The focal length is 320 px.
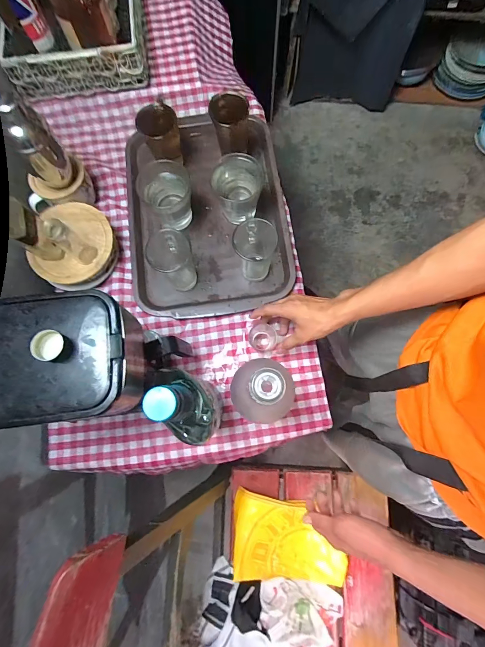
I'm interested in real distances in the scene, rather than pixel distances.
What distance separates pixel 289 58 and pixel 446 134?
29.98 inches

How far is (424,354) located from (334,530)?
0.258 meters

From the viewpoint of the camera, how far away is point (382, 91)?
1425 mm

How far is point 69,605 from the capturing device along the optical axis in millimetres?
335

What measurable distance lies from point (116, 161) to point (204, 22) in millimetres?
391

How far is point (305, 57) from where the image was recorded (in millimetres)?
1307

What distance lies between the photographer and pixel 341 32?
122.7 centimetres

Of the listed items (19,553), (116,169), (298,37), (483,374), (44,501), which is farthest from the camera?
(298,37)

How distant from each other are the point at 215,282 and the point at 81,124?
0.446m

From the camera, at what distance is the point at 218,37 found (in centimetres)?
74.1

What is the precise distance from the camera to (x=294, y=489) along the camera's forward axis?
0.749 m

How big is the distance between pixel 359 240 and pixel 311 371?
96.3cm

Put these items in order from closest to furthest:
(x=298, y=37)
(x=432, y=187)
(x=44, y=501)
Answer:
(x=44, y=501) → (x=298, y=37) → (x=432, y=187)

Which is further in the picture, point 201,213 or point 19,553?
point 201,213

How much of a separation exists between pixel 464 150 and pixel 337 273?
81.0 centimetres

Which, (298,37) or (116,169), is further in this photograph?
(298,37)

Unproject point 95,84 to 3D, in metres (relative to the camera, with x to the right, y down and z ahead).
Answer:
(-0.292, -0.475, 0.628)

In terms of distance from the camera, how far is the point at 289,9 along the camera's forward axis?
3.704ft

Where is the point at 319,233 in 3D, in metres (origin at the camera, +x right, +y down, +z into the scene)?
(0.327, -0.381, 1.346)

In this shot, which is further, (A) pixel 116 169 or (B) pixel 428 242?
(B) pixel 428 242

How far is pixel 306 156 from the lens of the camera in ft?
4.712

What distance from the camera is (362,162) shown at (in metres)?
1.410

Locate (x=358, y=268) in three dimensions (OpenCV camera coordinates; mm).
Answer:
(480, -227, 1309)
